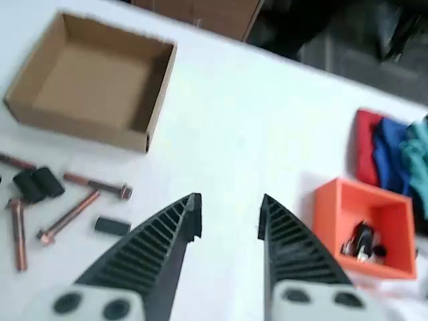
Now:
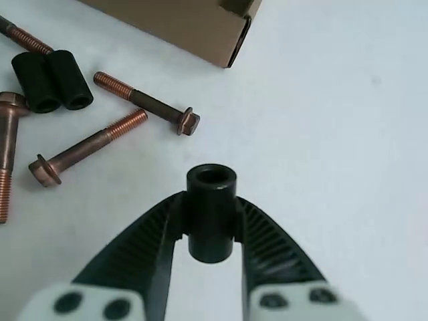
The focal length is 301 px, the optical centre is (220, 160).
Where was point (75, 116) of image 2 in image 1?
[56, 200]
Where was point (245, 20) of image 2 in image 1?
[147, 132]
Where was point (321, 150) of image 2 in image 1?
[210, 191]
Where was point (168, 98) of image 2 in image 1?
[111, 178]
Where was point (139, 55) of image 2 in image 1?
[90, 155]
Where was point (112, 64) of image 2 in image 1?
[74, 165]
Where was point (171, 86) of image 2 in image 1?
[112, 171]
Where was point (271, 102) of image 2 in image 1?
[176, 168]
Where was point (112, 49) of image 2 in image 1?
[72, 155]
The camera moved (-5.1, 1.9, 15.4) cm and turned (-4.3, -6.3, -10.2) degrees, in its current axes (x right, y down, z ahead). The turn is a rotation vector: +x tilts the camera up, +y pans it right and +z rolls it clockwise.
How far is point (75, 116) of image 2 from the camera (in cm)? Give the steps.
Match in image 1: (56, 200)
Lens distortion: small
Corrected for the turn = (56, 200) rotated by (4.3, 6.3, 10.2) degrees = (95, 151)
Shift in y = 151 - 116 = 35 px
Pixels from centre = 151 - 160 = -9 px
Depth = (focal length * move down - pixels from centre * move ahead) / shift = (301 * 1.9 - (-9) * 15.4) / 35 = (571.9 - (-138.6)) / 35 = 710.5 / 35 = 20.3 cm
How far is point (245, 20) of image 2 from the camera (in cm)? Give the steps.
Match in image 1: (147, 132)
Lens distortion: small
Corrected for the turn = (147, 132) rotated by (4.3, 6.3, 10.2) degrees = (189, 100)
Shift in y = 100 - 20 = 80 px
Pixels from centre = 100 - 160 = -60 px
Depth = (focal length * move down - pixels from centre * move ahead) / shift = (301 * 1.9 - (-60) * 15.4) / 80 = (571.9 - (-924)) / 80 = 1495.9 / 80 = 18.7 cm
